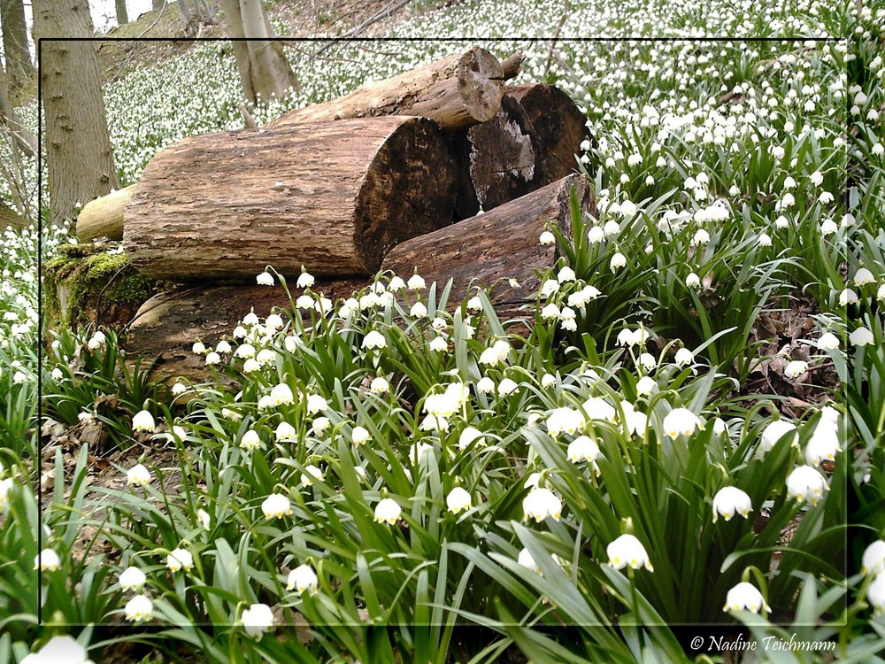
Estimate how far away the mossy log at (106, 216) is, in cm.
229.7
